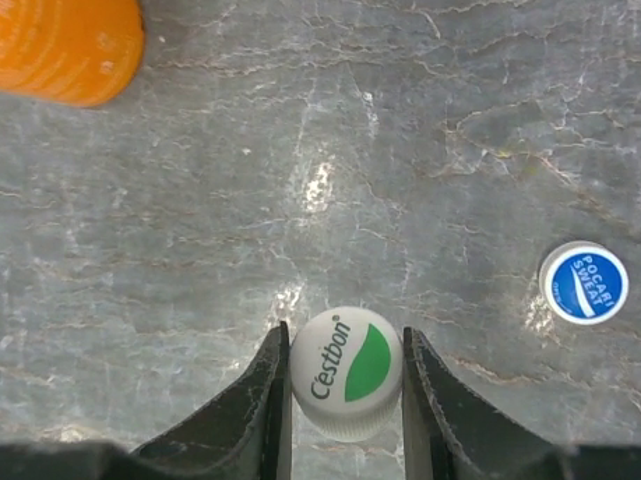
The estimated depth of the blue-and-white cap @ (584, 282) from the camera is 191mm.
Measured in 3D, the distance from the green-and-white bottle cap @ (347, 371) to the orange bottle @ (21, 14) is 160mm.
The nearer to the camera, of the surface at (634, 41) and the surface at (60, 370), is the surface at (634, 41).
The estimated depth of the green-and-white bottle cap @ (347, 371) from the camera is 135mm.
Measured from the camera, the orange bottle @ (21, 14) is 191mm away.
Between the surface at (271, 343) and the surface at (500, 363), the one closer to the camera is the surface at (271, 343).
